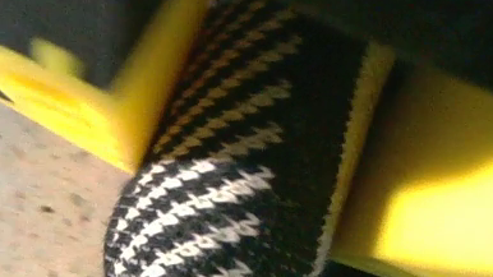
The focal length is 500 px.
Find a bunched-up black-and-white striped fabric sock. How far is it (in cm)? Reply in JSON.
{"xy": [220, 227], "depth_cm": 6.2}
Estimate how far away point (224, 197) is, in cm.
6.3
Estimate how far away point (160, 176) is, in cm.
6.7
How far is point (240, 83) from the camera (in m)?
0.066
